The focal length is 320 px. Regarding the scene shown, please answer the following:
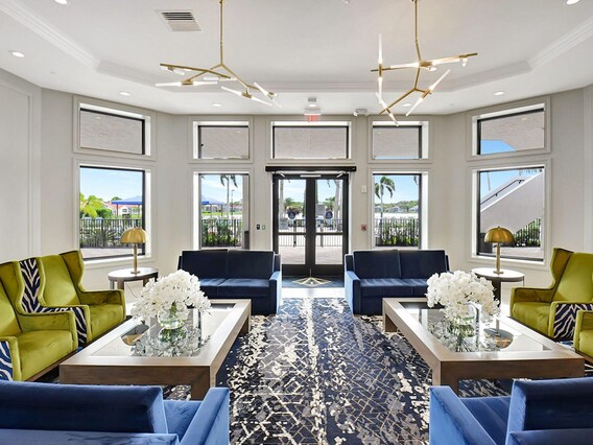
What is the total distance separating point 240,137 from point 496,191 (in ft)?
16.6

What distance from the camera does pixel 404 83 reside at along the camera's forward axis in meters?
4.99

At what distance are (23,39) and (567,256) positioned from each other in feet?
22.0

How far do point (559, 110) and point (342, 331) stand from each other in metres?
4.93

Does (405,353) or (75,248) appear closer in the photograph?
(405,353)

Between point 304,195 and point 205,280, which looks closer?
point 205,280

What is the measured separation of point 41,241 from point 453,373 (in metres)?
5.87

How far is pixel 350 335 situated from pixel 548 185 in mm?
4225

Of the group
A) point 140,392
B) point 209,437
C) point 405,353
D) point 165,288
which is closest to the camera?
point 140,392

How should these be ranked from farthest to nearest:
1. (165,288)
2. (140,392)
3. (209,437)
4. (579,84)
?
(579,84), (165,288), (209,437), (140,392)

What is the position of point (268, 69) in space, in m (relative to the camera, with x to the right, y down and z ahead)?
(-0.40, -2.23, 4.75)

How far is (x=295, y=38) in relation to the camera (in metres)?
3.87

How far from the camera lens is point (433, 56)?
170 inches

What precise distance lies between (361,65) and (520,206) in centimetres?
396

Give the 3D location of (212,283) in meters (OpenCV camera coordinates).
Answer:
(-1.19, 0.87, 4.69)

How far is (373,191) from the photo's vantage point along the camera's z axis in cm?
634

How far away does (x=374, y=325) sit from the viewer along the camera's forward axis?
4131 millimetres

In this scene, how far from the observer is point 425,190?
6437 mm

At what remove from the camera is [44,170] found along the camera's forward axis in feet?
17.0

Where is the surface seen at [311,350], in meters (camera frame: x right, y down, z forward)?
(0.17, 1.36, 3.44)

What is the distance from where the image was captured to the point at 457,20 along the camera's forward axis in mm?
3426

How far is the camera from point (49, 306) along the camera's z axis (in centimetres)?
331

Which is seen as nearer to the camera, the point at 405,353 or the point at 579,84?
the point at 405,353
